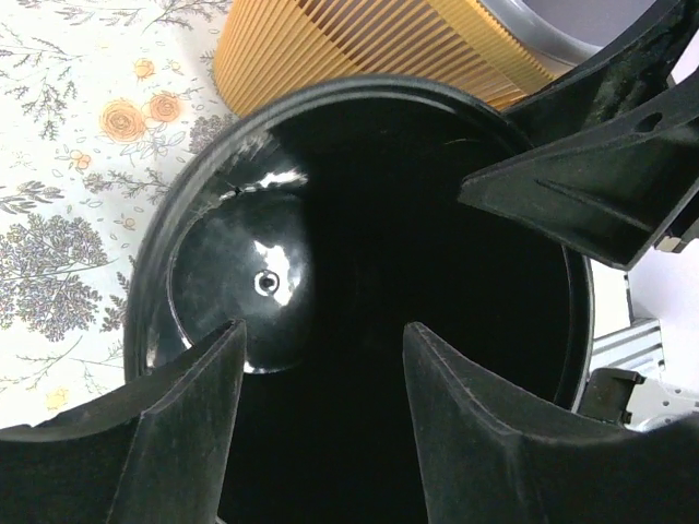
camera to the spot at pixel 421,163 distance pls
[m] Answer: 0.255 m or so.
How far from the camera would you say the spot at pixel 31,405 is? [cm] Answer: Looks like 37.0 cm.
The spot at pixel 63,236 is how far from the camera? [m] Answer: It's 0.389 m away.
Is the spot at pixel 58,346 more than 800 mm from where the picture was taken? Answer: No.
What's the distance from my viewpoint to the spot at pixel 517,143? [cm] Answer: 24.0 cm, roughly.
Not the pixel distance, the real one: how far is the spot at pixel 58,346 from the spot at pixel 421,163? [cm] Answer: 33.5 cm or so.
